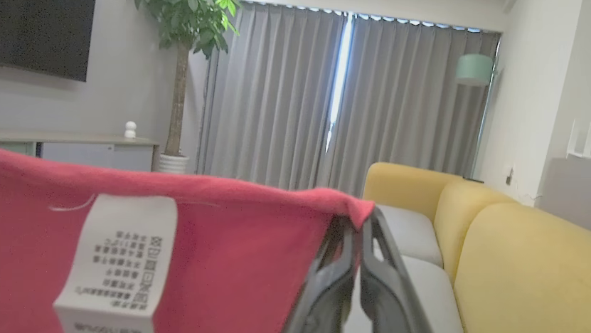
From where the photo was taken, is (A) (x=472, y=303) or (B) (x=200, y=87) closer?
(A) (x=472, y=303)

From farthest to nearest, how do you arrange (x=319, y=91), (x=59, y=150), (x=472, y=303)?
(x=319, y=91)
(x=59, y=150)
(x=472, y=303)

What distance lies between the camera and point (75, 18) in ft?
8.532

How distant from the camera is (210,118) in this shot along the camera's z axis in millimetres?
4153

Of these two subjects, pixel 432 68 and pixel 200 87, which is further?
pixel 200 87

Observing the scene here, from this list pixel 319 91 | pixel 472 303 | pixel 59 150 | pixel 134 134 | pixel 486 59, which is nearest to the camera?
pixel 472 303

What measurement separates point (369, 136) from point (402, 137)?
335 mm

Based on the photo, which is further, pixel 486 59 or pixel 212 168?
pixel 212 168

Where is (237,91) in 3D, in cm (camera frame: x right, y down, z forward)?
(-62.0, -81.6, 404.7)

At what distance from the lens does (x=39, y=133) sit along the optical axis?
2.565 metres

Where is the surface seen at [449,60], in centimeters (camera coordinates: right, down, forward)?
(148.7, -103.6, 327.8)

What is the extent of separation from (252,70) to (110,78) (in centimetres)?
142.1

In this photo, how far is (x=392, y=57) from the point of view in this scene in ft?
11.366

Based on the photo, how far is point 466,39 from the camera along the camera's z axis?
322.8cm

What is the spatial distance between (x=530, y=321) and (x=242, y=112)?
3.720 metres

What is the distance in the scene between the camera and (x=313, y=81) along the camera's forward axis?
374.6 cm

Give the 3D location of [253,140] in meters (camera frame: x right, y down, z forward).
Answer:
(-0.447, -0.280, 3.997)

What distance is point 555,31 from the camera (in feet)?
5.255

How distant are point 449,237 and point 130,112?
2785mm

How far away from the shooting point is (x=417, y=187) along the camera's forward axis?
8.305 feet

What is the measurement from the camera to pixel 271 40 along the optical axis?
12.800 feet

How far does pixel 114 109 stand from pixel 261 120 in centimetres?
138.8

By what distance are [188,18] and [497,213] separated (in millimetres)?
2954
